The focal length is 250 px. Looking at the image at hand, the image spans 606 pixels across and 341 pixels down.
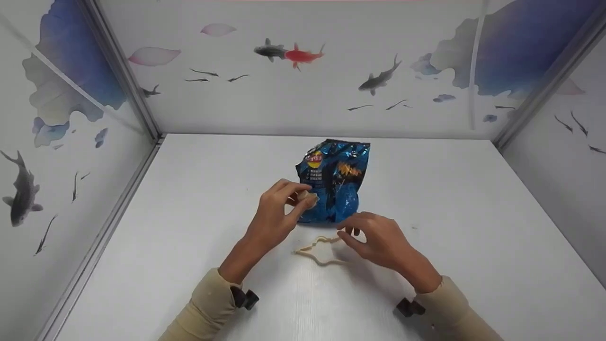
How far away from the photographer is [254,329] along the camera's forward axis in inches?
18.86

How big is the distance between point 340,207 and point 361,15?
477 millimetres

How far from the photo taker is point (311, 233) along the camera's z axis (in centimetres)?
59.9

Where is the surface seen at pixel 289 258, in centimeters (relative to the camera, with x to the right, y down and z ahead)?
(-2.0, 20.0, 56.7)

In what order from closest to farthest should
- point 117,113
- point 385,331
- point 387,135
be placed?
point 385,331, point 117,113, point 387,135

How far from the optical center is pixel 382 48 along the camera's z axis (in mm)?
680

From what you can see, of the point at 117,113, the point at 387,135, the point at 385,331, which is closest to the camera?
the point at 385,331

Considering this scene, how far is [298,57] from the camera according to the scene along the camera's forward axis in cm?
70.0

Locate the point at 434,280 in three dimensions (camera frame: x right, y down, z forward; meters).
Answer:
(0.232, 0.189, 0.430)

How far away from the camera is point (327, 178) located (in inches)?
23.01

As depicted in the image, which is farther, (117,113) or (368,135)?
(368,135)

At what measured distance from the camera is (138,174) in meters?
0.82

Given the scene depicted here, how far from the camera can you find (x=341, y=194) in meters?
0.60

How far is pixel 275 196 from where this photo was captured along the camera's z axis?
0.45 m

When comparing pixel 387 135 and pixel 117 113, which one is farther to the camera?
pixel 387 135

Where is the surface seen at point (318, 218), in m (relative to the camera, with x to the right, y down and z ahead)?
(0.048, 0.115, 0.597)

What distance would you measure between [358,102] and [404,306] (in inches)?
22.38

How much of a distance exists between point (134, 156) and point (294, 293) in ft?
2.12

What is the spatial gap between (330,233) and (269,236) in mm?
203

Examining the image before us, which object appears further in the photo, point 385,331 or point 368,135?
point 368,135

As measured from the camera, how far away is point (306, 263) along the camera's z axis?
56.1cm

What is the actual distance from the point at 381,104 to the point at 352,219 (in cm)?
45.2

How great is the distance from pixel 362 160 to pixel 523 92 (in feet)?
1.99
